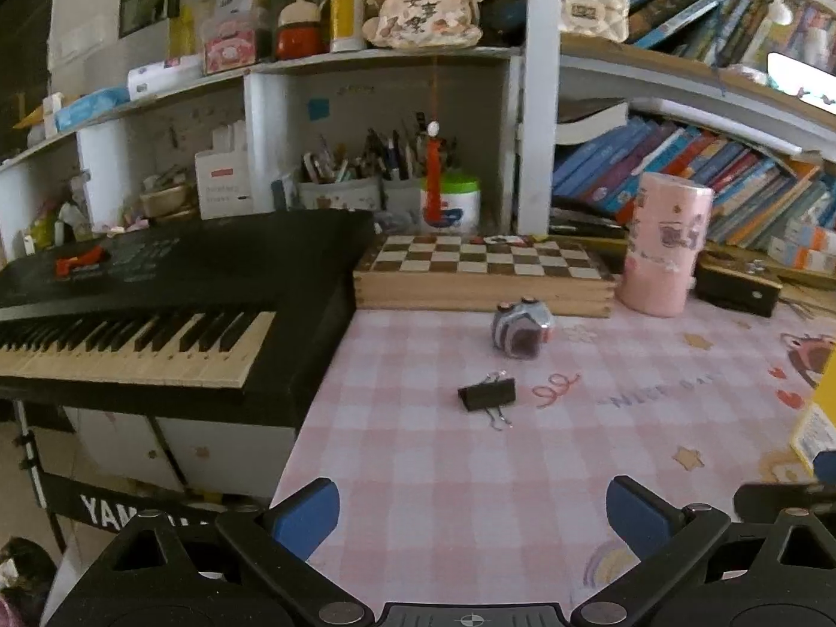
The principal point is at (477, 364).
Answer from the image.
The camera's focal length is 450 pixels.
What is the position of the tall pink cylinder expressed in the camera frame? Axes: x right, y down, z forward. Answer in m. [0.215, -0.145, 0.452]
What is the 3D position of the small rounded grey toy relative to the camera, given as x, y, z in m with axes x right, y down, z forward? [0.042, -0.037, 0.395]
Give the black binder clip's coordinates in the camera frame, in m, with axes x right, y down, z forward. [0.010, 0.016, 0.348]
